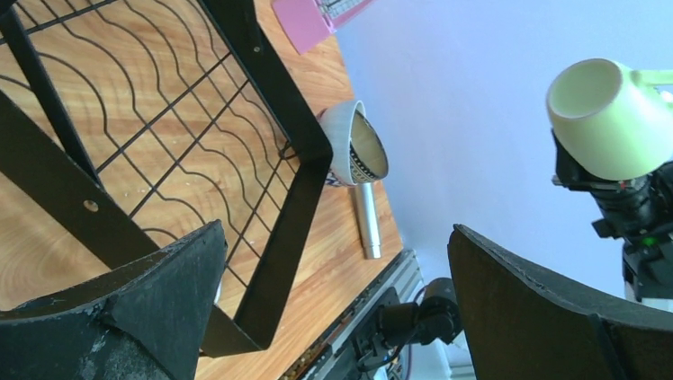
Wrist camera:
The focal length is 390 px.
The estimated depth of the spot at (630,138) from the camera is 31.3 centimetres.
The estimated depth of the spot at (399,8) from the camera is 85.0 centimetres.
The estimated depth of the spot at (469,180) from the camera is 84.3 centimetres.
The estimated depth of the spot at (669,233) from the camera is 43.0 centimetres.
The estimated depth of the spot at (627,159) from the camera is 33.0 centimetres.
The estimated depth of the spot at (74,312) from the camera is 6.5 centimetres.
